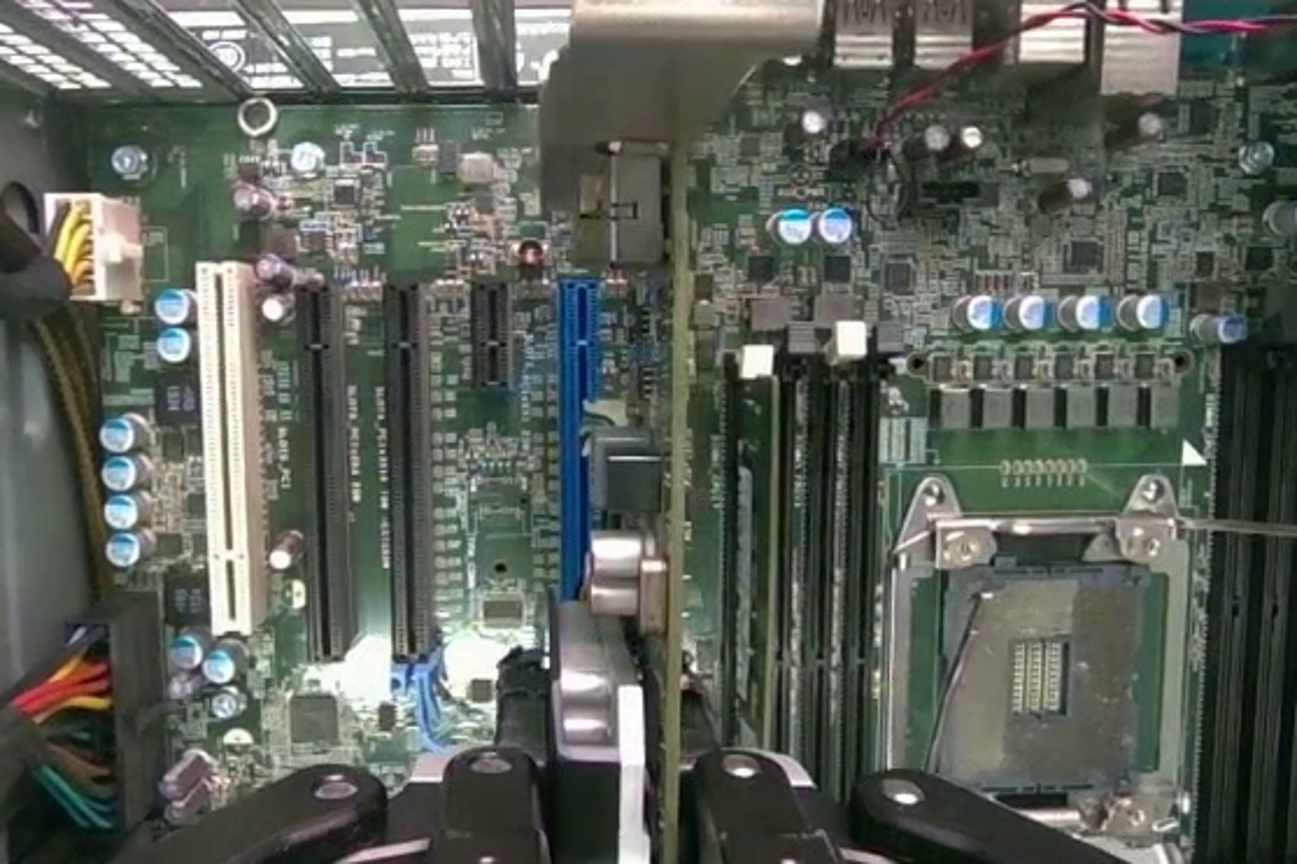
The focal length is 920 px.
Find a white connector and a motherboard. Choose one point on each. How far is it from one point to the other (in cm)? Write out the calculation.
White connector: pixel (222, 282), depth ≈ 20.7 cm
Motherboard: pixel (953, 329), depth ≈ 22.3 cm
Offset across the image ≈ 17.3 cm
Depth offset = 22.3 - 20.7 = 1.6 cm
Distance = sqrt(offset across the image^2 + depth offset^2) = sqrt(17.3^2 + 1.6^2) = 17.4 cm
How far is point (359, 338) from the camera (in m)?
0.22
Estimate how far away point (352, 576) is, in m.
0.22
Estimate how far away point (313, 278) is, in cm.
21.8
